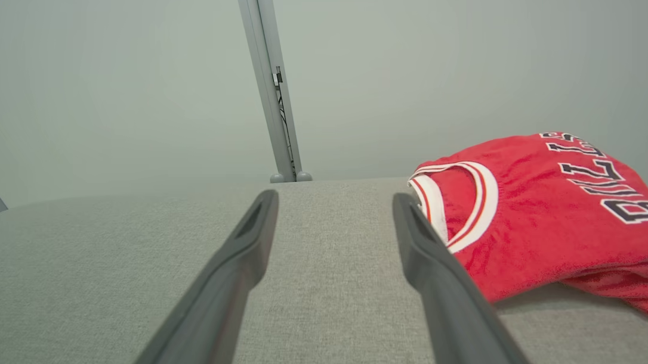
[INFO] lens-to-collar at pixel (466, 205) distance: 26.0 cm
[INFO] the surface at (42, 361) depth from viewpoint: 22.4 cm
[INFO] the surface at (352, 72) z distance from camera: 62.1 cm
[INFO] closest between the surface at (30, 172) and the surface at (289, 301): The surface at (289, 301)
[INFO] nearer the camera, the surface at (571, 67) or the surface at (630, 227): The surface at (630, 227)
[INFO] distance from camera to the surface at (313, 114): 68.1 cm
